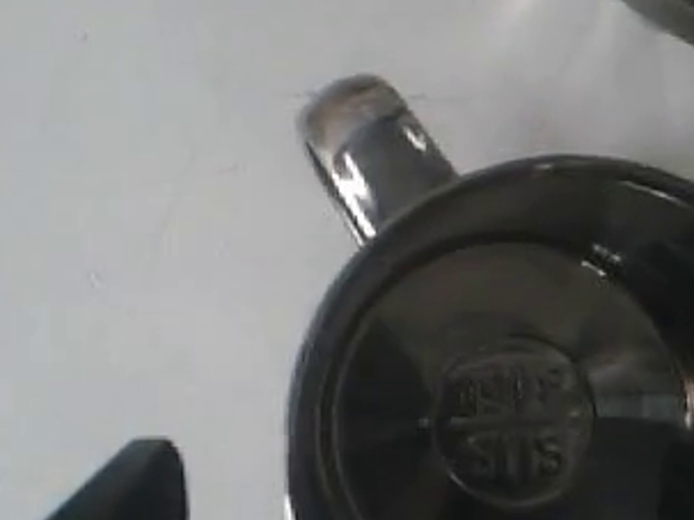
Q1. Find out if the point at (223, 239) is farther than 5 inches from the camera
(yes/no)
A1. Yes.

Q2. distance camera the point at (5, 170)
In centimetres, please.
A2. The camera is 24.0 centimetres from the point at (5, 170).

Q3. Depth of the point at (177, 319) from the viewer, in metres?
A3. Close to 0.236 metres.

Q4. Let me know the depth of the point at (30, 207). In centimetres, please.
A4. Depth: 23.9 centimetres.

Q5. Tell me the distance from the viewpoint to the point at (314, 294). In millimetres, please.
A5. About 237 millimetres from the camera.

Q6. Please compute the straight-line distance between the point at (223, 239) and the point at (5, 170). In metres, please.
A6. Around 0.047 metres.

